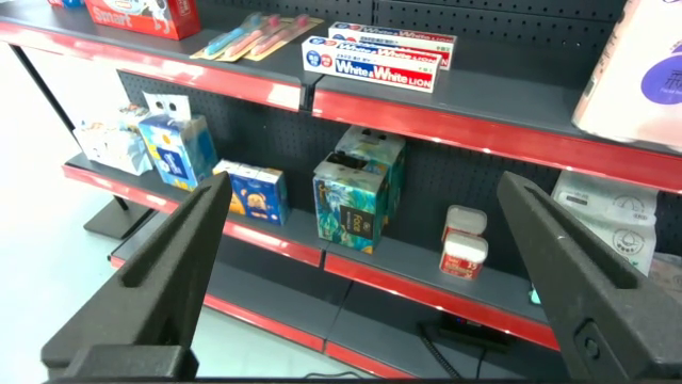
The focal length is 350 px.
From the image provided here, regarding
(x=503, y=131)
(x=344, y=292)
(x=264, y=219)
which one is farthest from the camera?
(x=344, y=292)

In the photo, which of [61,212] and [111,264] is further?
[61,212]

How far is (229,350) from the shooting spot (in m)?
1.01

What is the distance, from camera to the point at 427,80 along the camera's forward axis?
49.0 centimetres

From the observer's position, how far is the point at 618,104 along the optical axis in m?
0.39

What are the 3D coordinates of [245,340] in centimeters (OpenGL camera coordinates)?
(-27.5, -42.0, -103.2)

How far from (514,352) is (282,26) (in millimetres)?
988

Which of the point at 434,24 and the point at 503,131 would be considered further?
the point at 434,24

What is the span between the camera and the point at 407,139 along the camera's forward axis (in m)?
0.78

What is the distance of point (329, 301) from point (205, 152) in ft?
1.79

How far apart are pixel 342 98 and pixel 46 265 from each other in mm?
1276

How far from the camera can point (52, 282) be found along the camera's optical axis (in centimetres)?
115.0

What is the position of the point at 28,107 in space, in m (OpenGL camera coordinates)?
(-1.557, 0.458, -1.754)

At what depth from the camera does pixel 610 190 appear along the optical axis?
0.68m

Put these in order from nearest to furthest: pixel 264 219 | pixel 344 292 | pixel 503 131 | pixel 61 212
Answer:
pixel 503 131 < pixel 264 219 < pixel 344 292 < pixel 61 212

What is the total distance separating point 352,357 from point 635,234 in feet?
2.31

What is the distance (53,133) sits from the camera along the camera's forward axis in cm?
169.0

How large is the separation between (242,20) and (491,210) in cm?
67.1

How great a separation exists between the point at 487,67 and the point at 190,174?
66.6 centimetres

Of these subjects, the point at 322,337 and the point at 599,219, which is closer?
the point at 599,219

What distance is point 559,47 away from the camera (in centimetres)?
59.5

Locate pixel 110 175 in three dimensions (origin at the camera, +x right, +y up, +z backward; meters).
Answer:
(-0.595, 0.060, -0.910)

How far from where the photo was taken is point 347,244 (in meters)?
0.77
